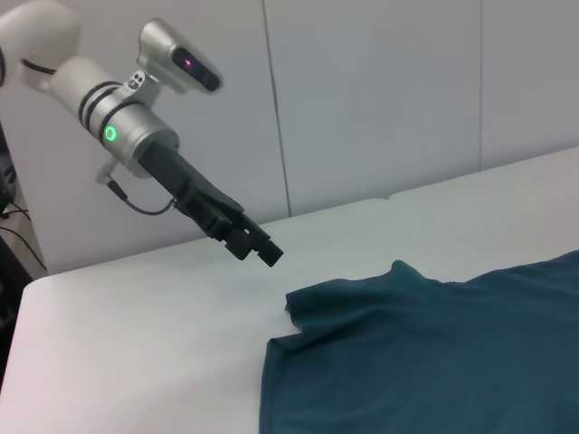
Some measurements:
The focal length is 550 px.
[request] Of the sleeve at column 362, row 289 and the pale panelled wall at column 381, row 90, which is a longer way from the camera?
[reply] the pale panelled wall
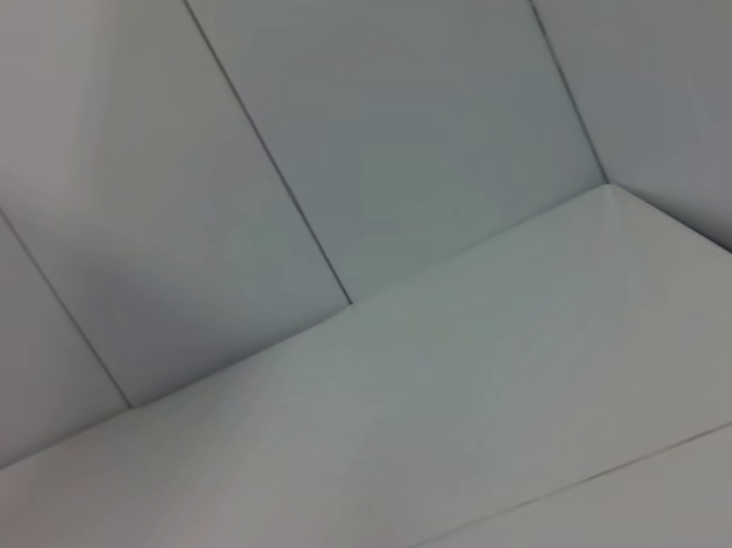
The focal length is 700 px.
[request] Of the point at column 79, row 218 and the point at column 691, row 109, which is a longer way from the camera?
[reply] the point at column 79, row 218
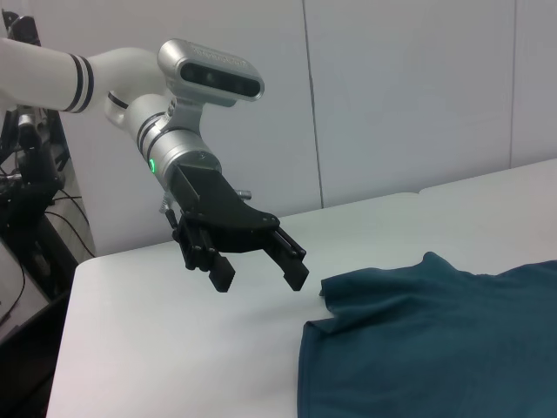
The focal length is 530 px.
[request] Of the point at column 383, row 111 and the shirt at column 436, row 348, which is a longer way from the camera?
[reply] the point at column 383, row 111
